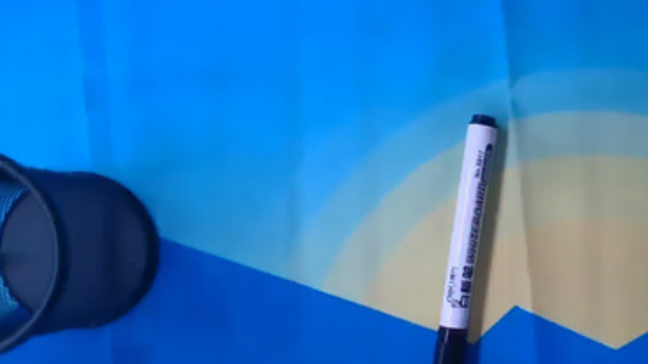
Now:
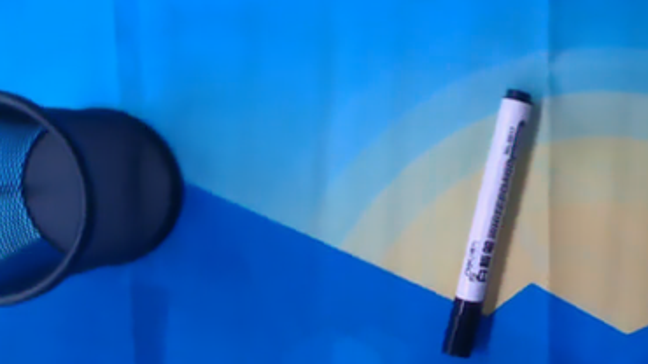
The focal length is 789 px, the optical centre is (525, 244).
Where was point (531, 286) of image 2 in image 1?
[515, 309]
